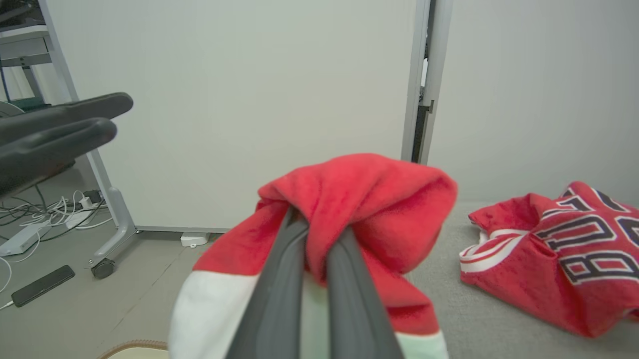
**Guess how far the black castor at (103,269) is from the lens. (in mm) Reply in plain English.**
The depth is 781 millimetres.

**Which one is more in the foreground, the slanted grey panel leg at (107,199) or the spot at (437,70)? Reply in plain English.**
I'd say the spot at (437,70).

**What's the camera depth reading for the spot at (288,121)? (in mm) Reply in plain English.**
Estimated at 690 millimetres.

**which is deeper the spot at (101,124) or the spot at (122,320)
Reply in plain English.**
Looks like the spot at (122,320).

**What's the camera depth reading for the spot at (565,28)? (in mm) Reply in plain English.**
It's about 517 millimetres away.

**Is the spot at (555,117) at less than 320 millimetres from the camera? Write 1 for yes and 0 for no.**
0

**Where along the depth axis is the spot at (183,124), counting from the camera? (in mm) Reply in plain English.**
722 millimetres or so.

